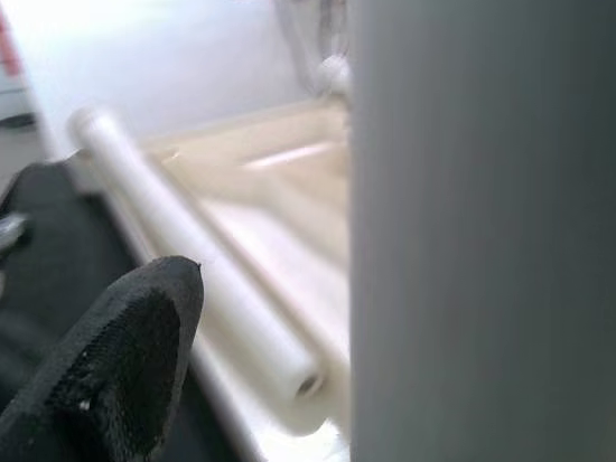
**Question:** Find the distance between pixel column 589, row 235 and the camera.
Options: 7 cm | 3 cm
**Answer:** 7 cm

**Question:** what is distance of pixel column 123, row 361 to the camera
Options: 11 cm | 7 cm | 17 cm | 27 cm
**Answer:** 7 cm

**Question:** Can you tell how far pixel column 493, row 361 is from the camera?
Options: 4 cm | 8 cm
**Answer:** 8 cm

**Question:** How far is pixel column 525, row 251 from me, looking through this camera?
Options: 7 cm | 15 cm
**Answer:** 7 cm

**Question:** Measure pixel column 569, row 255 to pixel column 434, row 265, straight line.
Options: 2 cm | 4 cm
**Answer:** 2 cm

